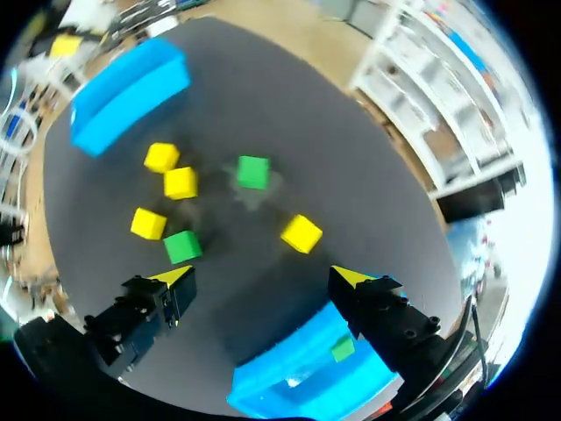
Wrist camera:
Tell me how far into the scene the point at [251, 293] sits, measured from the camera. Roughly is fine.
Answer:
Approx. 20 centimeters.
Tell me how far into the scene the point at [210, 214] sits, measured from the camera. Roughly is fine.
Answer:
Approx. 22 centimeters.
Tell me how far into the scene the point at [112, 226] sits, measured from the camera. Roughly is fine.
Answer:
Approx. 20 centimeters.
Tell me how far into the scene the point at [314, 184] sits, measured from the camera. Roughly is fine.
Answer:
Approx. 23 centimeters.
